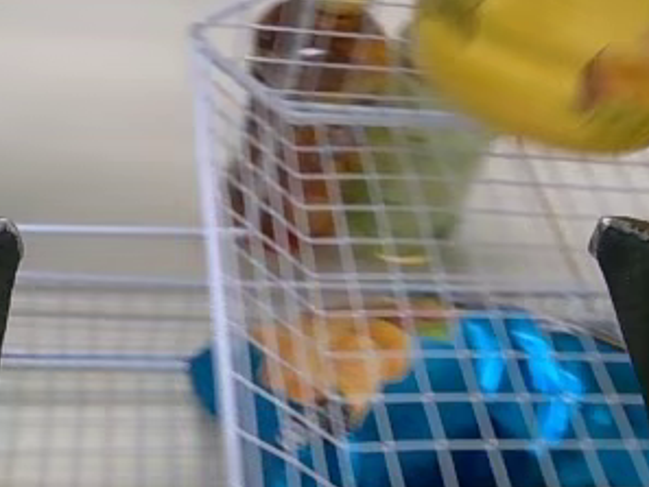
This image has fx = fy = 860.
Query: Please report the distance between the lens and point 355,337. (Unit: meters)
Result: 0.313 meters
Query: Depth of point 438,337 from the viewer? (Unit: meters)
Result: 0.297 meters
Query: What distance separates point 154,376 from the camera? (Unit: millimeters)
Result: 371 millimeters
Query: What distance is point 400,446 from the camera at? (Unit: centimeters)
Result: 27.1 centimeters
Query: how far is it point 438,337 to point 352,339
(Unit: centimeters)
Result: 3.3 centimeters
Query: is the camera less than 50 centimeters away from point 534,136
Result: Yes
